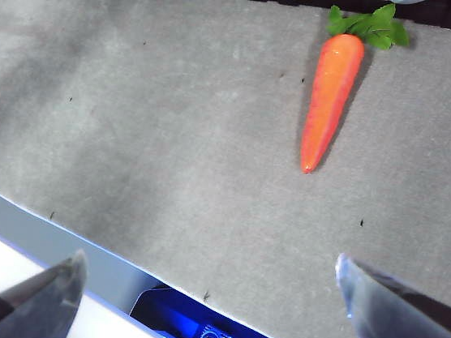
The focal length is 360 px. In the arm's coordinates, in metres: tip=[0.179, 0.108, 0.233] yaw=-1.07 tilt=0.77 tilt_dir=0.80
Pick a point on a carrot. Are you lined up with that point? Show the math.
Carrot: at (331, 102)
Where the gripper would land if it went straight down: (277, 305)
Offset right in the image ≈ 0.063 m
Offset up in the image ≈ 0.182 m
Image right, in the arm's axes = (cos(yaw), sin(yaw)) = (cos(-1.07), sin(-1.07)) = (0.480, -0.877)
Image up, in the arm's axes = (-sin(yaw), cos(yaw)) = (0.877, 0.480)
Move = offset right × image right + offset up × image up = 0.063 × (0.480, -0.877) + 0.182 × (0.877, 0.480) = (0.190, 0.032) m
New position = tip + move = (0.179, 0.108) + (0.190, 0.032) = (0.369, 0.140) m
Distance to move = √(0.190² + 0.032²) = 0.193 m
Lined up (within 0.02 m)? 0.193 ≥ 0.02, so no
